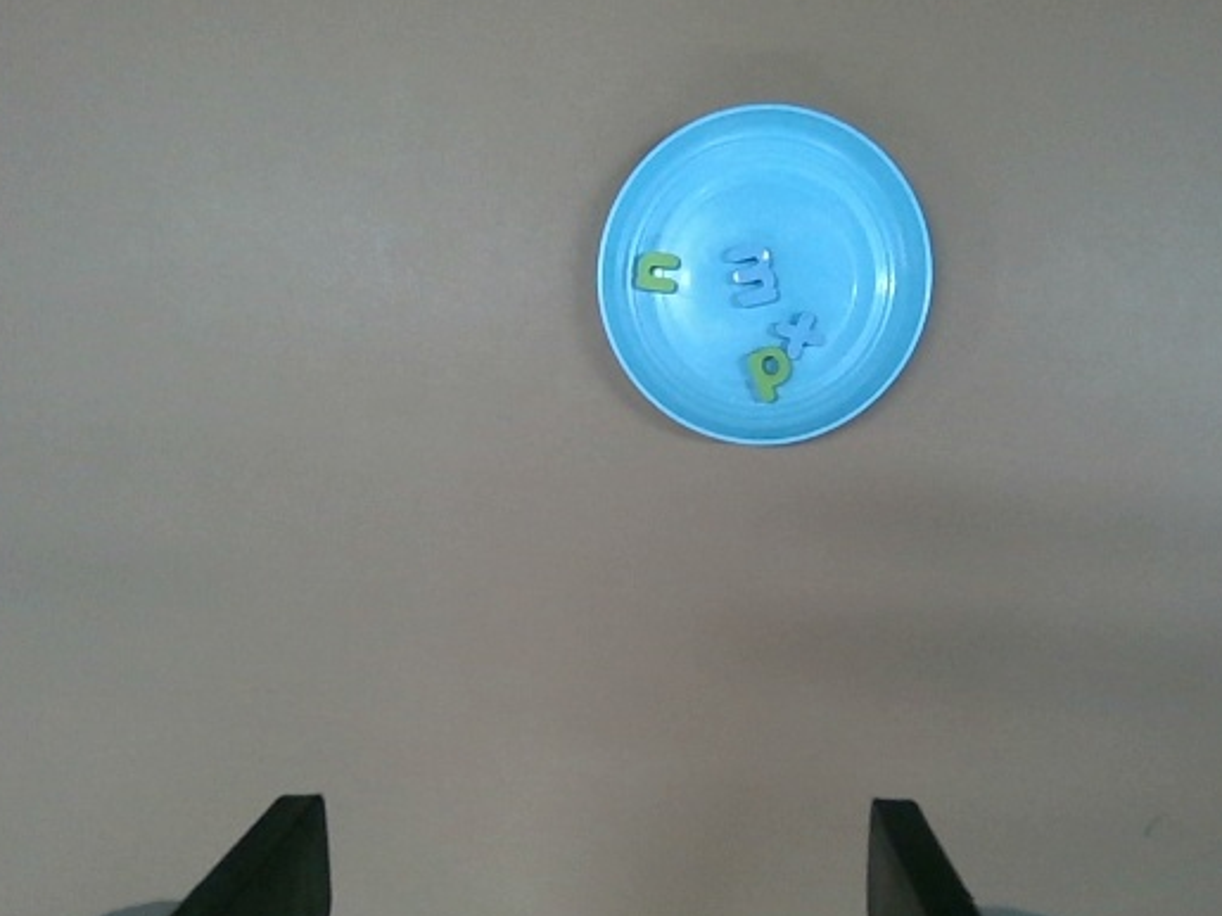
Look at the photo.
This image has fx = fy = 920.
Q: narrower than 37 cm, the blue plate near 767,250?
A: yes
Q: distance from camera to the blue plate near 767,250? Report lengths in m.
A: 0.565
